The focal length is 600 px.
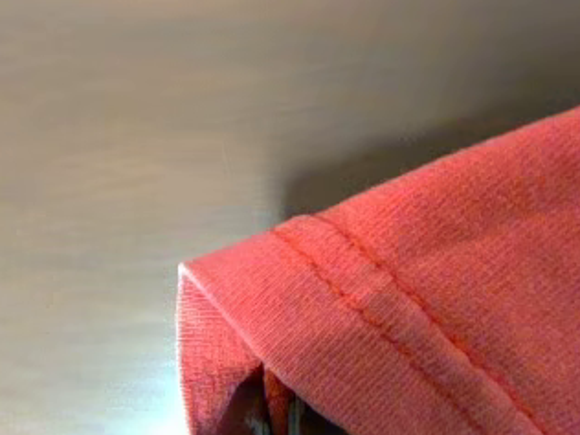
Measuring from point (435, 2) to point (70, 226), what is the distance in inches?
3.04

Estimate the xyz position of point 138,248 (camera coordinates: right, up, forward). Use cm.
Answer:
(-2.8, -0.6, 11.0)

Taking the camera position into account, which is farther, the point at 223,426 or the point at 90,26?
the point at 90,26

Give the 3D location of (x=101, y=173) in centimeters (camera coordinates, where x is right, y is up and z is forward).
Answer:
(-3.6, 0.8, 11.2)

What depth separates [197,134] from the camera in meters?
0.105

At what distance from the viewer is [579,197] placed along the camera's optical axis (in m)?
0.088

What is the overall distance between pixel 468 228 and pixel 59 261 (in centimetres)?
7.7

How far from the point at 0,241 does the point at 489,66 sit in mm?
98

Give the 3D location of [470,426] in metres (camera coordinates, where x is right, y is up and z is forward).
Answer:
(0.028, -0.032, 0.093)

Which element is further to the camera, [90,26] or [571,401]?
[90,26]

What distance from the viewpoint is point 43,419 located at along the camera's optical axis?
120 millimetres

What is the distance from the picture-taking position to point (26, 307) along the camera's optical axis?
11.9 centimetres

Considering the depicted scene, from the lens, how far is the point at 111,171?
111mm

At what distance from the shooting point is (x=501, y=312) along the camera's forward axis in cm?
9.1

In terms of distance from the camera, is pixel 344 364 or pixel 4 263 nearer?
pixel 344 364

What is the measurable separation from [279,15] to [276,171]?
0.085 ft

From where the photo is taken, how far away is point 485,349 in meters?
0.092

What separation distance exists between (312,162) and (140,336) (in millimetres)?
47

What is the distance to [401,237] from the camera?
3.67 inches

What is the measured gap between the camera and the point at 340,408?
0.294 feet
